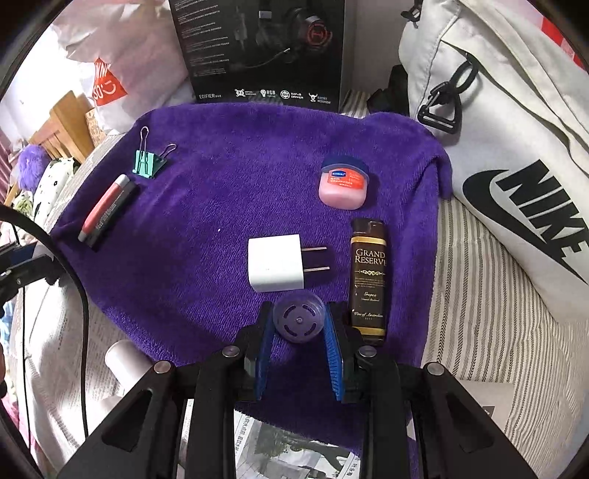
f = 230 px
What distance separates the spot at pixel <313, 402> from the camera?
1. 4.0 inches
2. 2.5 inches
1

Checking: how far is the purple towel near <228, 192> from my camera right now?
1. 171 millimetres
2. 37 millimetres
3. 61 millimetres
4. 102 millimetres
1

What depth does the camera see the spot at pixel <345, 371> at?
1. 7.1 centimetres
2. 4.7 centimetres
1

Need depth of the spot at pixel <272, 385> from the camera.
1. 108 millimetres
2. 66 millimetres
1

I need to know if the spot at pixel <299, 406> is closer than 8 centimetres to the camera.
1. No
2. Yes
1

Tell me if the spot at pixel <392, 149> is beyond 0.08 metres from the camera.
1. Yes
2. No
1

